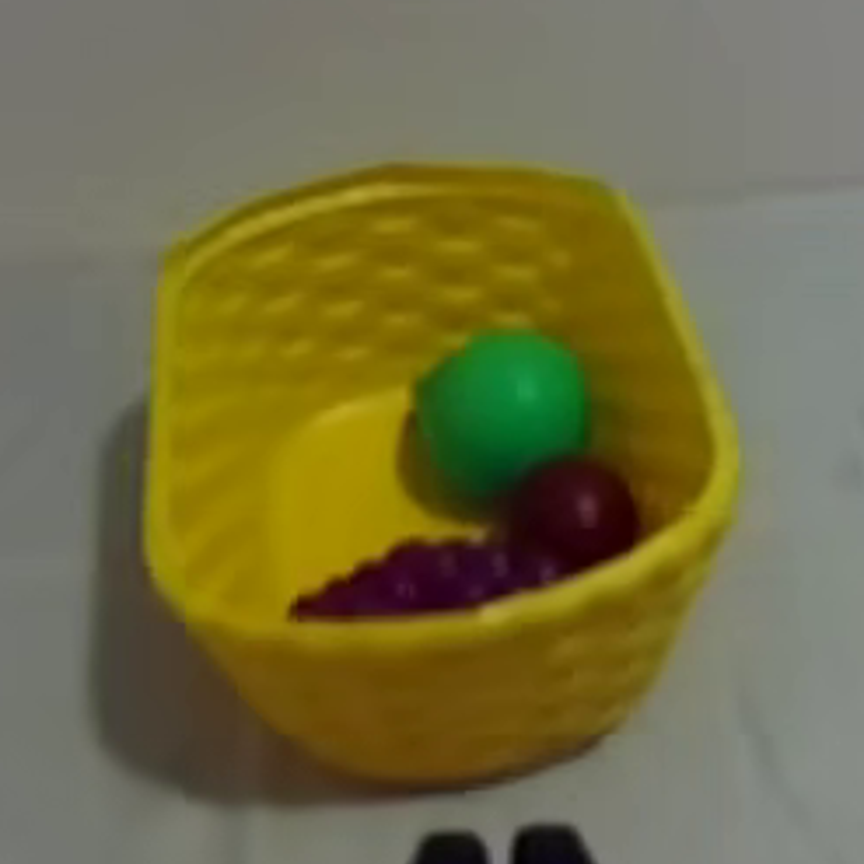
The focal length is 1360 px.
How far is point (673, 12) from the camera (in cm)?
62.2
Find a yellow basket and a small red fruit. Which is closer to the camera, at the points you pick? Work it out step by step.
Yellow basket: pixel (445, 662), depth: about 38.3 cm
Small red fruit: pixel (575, 508), depth: about 49.9 cm
Comparison: 38.3 < 49.9
Closer: yellow basket
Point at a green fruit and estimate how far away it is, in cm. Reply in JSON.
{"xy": [501, 407], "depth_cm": 52.0}
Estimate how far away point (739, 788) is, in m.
0.445
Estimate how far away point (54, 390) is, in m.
0.626
